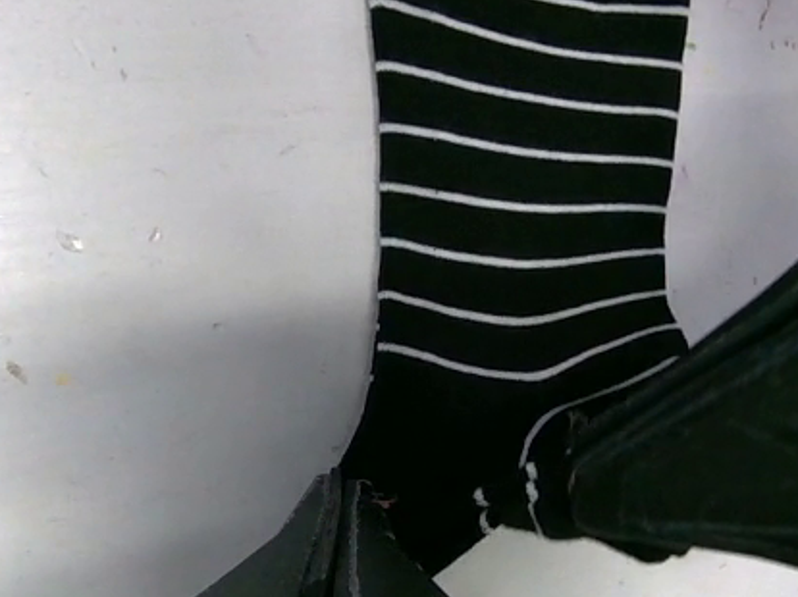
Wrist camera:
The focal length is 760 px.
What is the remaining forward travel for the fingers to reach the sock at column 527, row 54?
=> 8.2 cm
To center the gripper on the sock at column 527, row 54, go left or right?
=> right
